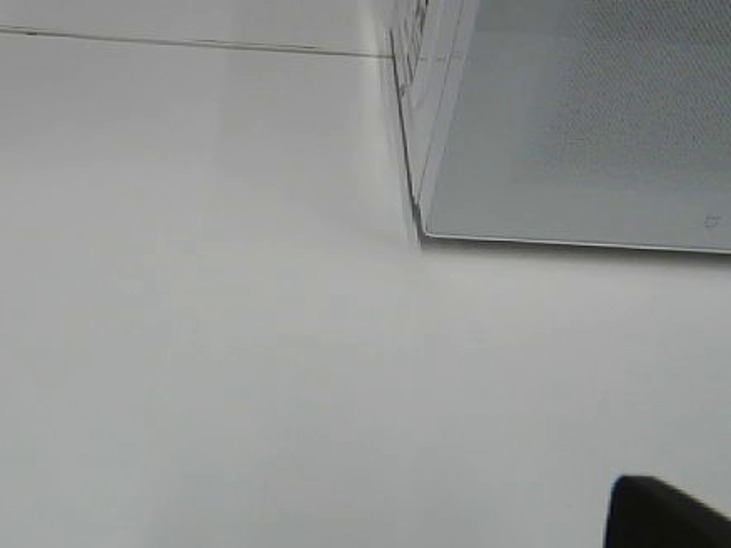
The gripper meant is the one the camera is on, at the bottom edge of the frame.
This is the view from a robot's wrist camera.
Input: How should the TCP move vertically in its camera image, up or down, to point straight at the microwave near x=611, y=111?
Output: up
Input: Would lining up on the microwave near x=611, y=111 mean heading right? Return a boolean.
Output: True
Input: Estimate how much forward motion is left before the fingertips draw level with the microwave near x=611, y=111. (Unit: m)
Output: 0.371
